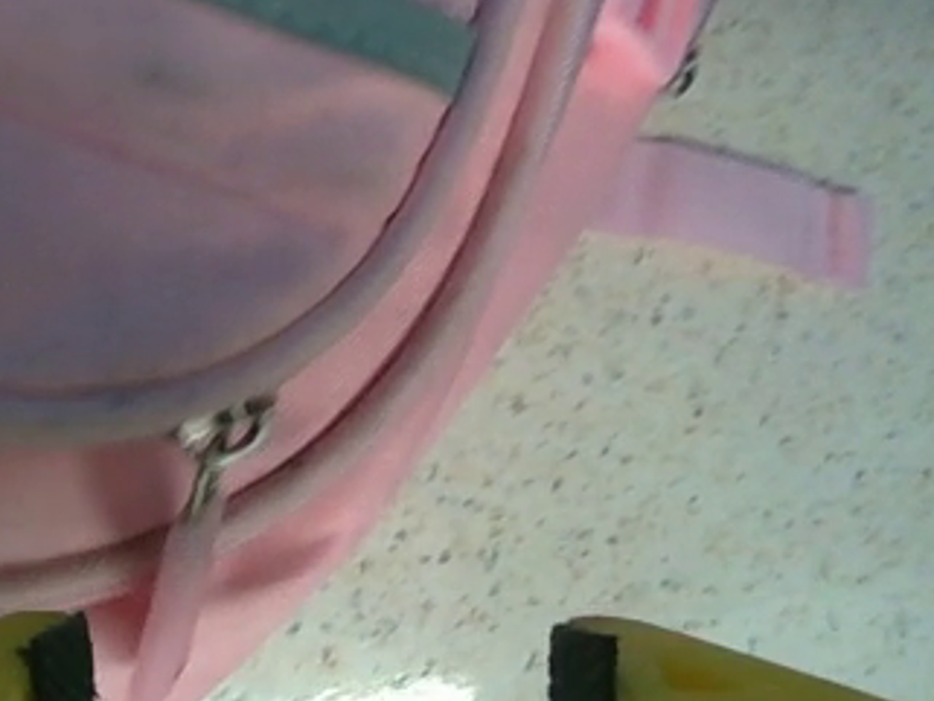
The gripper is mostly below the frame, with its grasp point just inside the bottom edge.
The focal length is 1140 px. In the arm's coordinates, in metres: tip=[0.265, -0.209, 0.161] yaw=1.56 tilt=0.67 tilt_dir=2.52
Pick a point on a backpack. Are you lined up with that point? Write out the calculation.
Backpack: pixel (21, 47)
Spot straight below the gripper: (181, 579)
Offset right in the image: about -0.022 m
Offset up in the image: about 0.056 m
Image right, in the arm's axes = (cos(yaw), sin(yaw)) = (cos(1.56), sin(1.56)) = (0.011, 1.000)
Image up, in the arm's axes = (-sin(yaw), cos(yaw)) = (-1.000, 0.011)
Move = offset right * image right + offset up * image up = -0.022 * (0.011, 1.000) + 0.056 * (-1.000, 0.011) = (-0.056, -0.021) m
Goal = tip + move = (0.265, -0.209) + (-0.056, -0.021) = (0.209, -0.230) m
Length of the move = sqrt((-0.056)^2 + (-0.021)^2) = 0.060 m
Lined up (within 0.02 m)? 0.060 >= 0.02, so no
